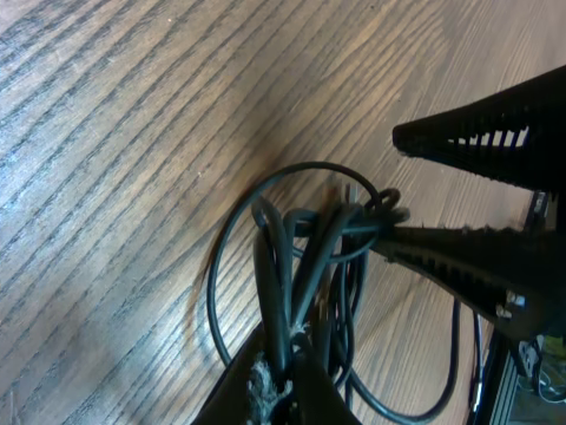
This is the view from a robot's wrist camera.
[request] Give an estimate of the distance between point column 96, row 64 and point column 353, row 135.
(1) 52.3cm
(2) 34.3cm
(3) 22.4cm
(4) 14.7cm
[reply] 4
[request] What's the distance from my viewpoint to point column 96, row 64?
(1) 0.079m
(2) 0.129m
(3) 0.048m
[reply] 2
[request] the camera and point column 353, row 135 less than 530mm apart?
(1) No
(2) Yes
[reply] 2
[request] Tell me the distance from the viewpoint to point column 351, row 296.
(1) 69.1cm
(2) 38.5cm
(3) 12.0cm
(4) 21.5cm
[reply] 4
